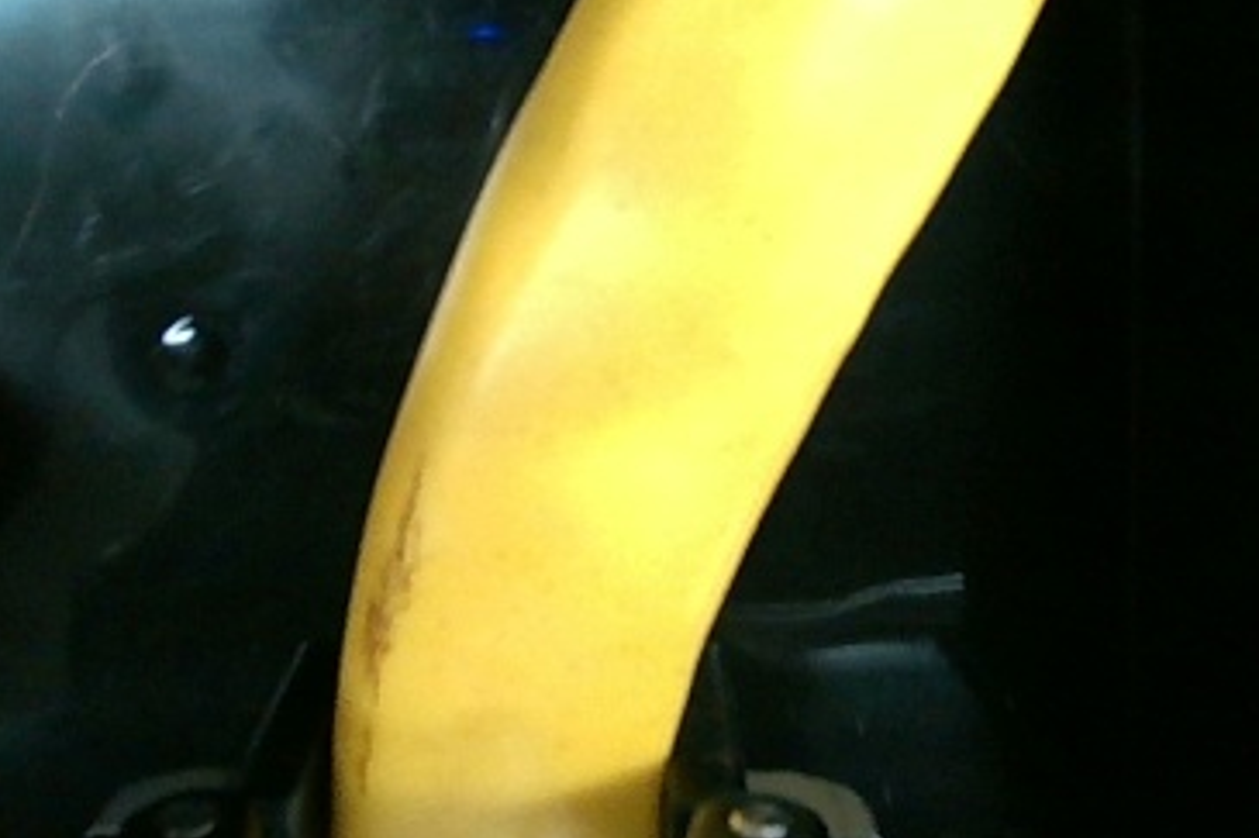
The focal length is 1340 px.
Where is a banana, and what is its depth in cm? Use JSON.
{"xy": [798, 22], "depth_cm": 11.0}
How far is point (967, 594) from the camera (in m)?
0.219
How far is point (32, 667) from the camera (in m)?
0.214
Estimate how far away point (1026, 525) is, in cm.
21.6
